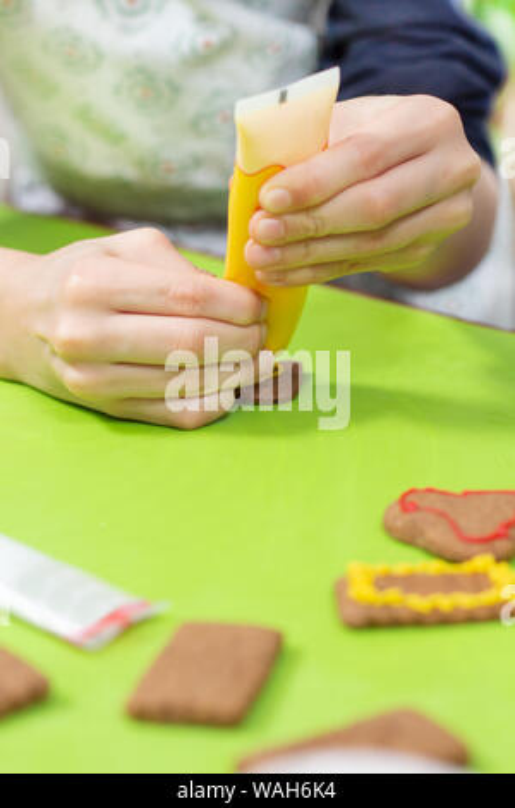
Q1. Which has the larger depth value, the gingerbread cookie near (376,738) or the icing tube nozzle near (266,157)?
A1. The icing tube nozzle.

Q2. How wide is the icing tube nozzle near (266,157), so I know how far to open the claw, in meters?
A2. ~0.036 m.

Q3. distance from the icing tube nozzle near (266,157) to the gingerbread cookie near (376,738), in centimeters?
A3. ~24.9 cm.

